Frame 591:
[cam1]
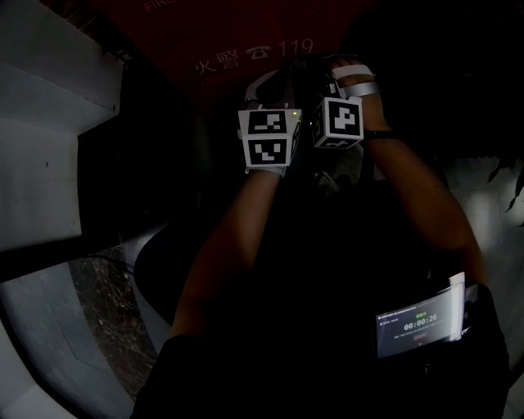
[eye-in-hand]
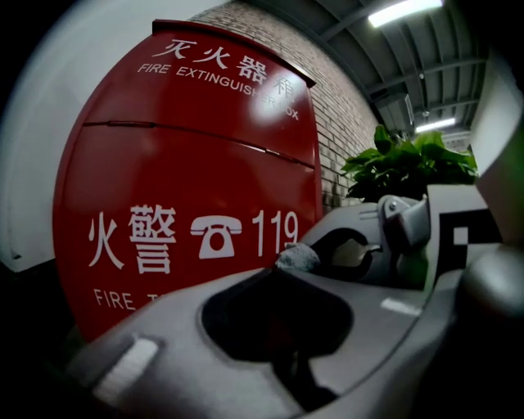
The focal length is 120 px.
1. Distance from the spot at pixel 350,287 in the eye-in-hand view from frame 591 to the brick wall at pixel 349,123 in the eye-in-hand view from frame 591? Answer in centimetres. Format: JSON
{"result_cm": 118.3}
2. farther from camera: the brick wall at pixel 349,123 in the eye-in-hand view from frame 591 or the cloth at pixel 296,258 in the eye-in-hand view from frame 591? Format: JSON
{"result": "brick wall"}
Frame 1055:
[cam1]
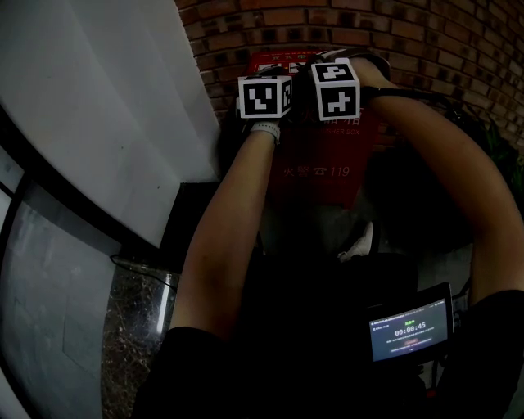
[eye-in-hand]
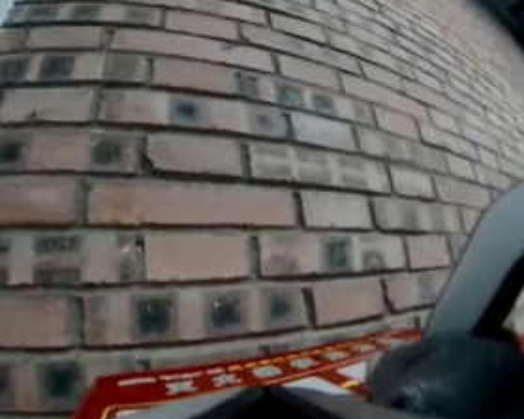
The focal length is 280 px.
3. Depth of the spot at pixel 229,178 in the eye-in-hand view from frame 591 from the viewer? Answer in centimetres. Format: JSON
{"result_cm": 11.6}
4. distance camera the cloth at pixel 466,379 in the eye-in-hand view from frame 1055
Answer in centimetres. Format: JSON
{"result_cm": 6.5}
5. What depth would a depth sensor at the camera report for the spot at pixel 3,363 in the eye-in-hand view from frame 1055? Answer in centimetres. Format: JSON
{"result_cm": 17.8}
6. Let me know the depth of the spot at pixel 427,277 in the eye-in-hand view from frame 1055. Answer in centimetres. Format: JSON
{"result_cm": 40.5}
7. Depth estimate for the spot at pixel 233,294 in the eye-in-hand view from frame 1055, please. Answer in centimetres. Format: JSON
{"result_cm": 28.5}
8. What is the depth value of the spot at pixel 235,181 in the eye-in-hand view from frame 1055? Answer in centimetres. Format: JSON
{"result_cm": 32.9}
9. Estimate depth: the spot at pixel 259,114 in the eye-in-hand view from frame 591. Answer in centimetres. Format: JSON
{"result_cm": 13.3}
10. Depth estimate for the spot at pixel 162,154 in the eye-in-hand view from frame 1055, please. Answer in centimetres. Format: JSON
{"result_cm": 30.6}
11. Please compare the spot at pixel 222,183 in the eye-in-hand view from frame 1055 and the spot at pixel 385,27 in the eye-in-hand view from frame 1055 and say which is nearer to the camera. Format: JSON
{"result": "spot at pixel 222,183 in the eye-in-hand view from frame 1055"}
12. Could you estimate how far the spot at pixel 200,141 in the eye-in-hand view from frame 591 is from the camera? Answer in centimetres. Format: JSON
{"result_cm": 10.0}
